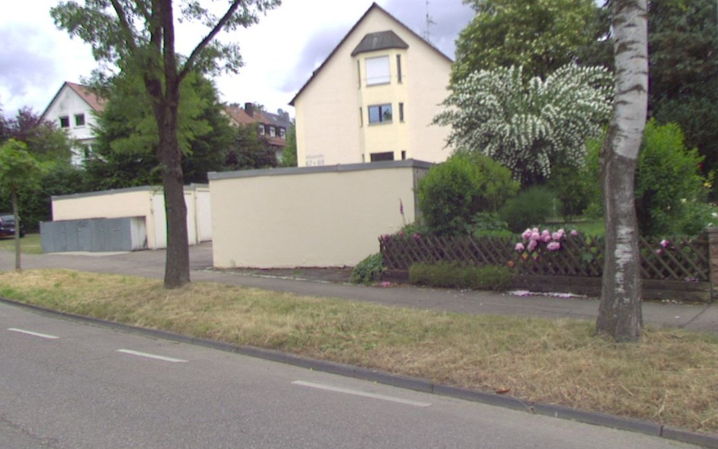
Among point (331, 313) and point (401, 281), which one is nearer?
point (331, 313)

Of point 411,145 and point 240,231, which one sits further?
point 411,145

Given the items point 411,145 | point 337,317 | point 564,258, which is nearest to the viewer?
point 337,317

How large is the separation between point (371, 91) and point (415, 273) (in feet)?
90.6

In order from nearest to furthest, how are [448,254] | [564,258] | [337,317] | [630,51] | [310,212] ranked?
1. [630,51]
2. [337,317]
3. [564,258]
4. [448,254]
5. [310,212]

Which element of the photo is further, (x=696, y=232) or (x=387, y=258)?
(x=387, y=258)

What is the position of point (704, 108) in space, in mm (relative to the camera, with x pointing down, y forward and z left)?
(-3060, 18135, -9385)

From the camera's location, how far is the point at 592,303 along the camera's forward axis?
9585 millimetres

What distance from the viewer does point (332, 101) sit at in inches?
1584

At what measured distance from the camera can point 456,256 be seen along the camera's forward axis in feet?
41.0

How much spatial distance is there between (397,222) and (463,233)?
2.72m

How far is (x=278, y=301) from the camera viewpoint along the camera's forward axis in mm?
10311

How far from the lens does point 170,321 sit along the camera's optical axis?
954 cm

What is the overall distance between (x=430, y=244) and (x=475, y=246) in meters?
0.96

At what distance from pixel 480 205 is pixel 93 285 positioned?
338 inches

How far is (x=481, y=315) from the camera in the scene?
817cm

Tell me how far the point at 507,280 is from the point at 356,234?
5.46 meters

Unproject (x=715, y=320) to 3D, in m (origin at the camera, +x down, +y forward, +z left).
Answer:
(1.11, 7.96, -4.25)

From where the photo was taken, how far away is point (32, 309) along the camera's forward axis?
1275 centimetres

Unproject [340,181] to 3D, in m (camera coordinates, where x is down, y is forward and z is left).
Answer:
(-1.01, 15.98, 0.45)

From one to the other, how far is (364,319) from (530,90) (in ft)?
40.4

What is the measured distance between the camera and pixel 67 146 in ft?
163

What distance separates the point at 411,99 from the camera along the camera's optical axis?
126 ft
